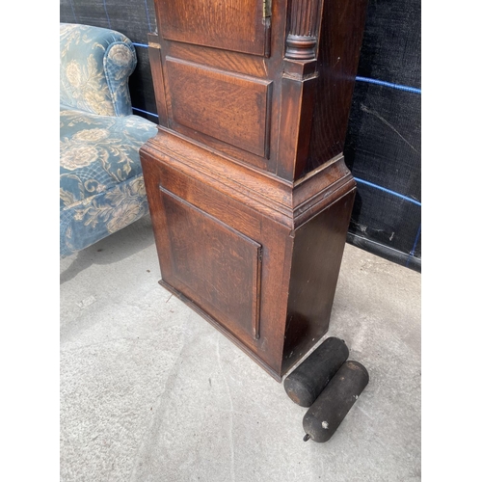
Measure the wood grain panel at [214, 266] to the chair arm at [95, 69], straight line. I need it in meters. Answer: About 0.78 metres
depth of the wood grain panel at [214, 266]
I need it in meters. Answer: About 1.26 metres
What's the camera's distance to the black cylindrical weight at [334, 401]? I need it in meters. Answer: About 1.18 metres
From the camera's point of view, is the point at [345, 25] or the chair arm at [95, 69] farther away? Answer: The chair arm at [95, 69]
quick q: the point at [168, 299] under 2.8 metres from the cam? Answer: Yep
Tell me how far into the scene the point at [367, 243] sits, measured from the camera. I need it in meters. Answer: About 1.60 metres
